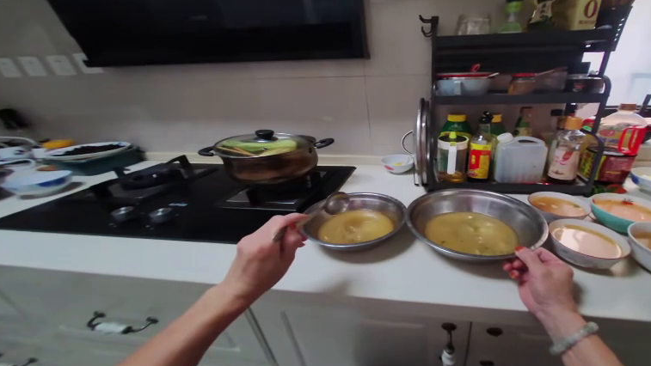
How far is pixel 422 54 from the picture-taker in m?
0.678

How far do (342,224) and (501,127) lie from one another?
55.4 centimetres

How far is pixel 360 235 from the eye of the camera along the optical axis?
560mm

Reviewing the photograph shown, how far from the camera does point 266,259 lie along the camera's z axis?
338 millimetres

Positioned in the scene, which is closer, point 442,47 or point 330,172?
point 442,47

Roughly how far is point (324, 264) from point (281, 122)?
886mm

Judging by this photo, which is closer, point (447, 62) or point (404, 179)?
point (447, 62)

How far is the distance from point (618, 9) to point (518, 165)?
1.705ft

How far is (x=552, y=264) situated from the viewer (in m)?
0.329

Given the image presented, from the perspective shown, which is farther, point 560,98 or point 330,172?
point 330,172

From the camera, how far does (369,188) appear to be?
2.651 feet

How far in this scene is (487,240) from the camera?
470mm

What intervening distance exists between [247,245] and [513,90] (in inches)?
26.06

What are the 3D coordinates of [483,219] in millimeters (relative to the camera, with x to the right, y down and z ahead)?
(337, 109, 528)

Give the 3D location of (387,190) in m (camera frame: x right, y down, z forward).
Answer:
(0.185, 0.030, 0.787)

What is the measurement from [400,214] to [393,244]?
0.080 metres

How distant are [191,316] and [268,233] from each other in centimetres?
11.9

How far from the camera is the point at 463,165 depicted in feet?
2.190

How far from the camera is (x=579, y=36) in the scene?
449 millimetres

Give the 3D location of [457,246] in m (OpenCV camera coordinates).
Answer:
(0.243, 0.158, 0.474)

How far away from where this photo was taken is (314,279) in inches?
19.49
